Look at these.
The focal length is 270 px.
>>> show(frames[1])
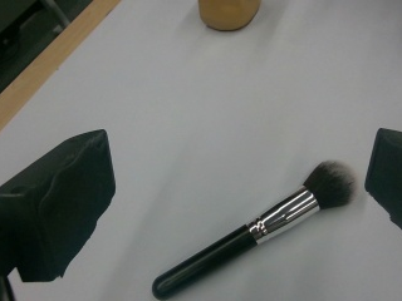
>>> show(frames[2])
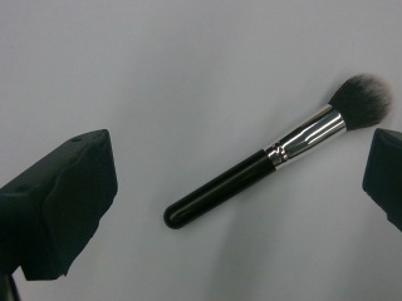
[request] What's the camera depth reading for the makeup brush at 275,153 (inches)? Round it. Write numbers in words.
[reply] Seven inches
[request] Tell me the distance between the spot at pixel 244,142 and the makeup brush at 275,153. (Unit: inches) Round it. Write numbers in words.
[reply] One inch
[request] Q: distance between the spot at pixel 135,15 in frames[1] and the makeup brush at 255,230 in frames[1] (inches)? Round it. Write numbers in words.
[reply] Fourteen inches
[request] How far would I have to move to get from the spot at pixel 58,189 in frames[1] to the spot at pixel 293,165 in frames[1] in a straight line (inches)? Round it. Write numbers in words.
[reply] Eight inches
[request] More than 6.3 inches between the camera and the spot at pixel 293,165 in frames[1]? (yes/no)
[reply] Yes
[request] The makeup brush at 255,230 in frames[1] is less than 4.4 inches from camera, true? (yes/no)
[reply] No
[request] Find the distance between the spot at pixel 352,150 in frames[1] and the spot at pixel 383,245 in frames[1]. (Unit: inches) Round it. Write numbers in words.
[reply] Three inches
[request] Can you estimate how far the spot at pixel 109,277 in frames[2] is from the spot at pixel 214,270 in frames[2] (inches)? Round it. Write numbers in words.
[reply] Three inches
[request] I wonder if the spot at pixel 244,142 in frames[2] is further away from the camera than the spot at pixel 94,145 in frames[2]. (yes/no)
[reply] Yes
